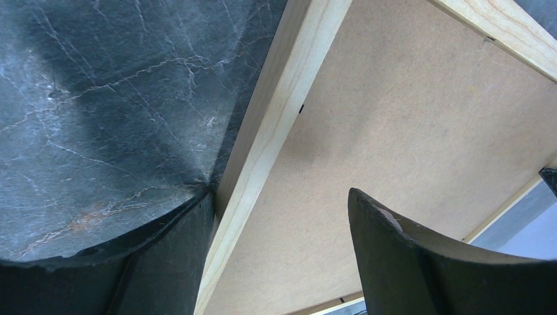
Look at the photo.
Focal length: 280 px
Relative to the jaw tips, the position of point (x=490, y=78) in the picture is higher.
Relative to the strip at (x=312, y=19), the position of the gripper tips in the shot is lower.
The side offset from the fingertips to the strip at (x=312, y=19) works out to 12 mm to the right.
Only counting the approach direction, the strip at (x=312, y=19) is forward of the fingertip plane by 20 mm.
